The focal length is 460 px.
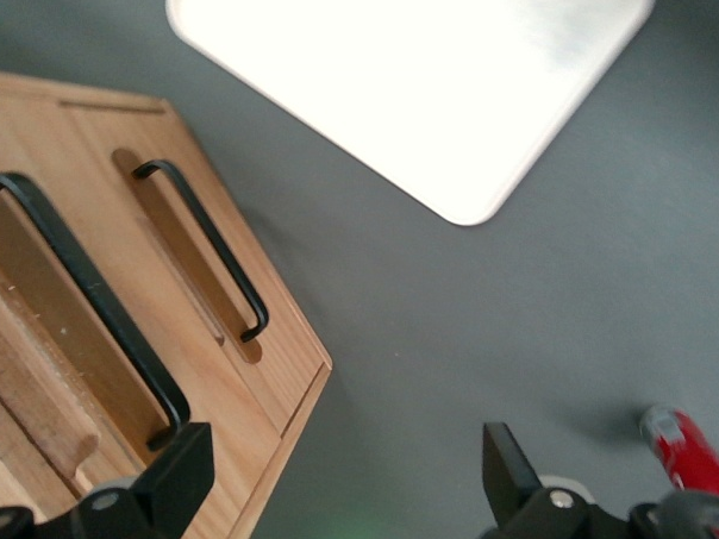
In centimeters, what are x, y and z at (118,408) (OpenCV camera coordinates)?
(-13.2, 7.6, 25.2)

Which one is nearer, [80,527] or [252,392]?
[80,527]

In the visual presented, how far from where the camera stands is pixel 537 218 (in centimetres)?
45.5

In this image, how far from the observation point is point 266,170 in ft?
1.616

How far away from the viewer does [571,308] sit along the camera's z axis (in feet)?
1.558

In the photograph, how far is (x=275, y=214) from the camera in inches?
19.88

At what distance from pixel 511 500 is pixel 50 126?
1.193 ft

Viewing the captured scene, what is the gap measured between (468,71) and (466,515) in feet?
1.705

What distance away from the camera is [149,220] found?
0.365m

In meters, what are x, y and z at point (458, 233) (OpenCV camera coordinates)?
(0.103, -0.037, 0.474)

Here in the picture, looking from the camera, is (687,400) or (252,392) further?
(687,400)

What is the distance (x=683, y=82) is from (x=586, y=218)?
0.463 feet

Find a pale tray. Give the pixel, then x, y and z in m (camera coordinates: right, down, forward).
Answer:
(424, 70), at (0.062, -0.189, 0.435)

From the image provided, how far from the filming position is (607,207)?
44.0 centimetres

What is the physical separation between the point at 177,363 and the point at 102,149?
0.586ft

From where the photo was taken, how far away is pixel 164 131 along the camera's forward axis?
0.454m

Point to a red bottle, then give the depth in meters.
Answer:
[694, 446], 0.430 meters

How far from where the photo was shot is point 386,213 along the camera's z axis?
48.2cm

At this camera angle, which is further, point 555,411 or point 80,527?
point 555,411
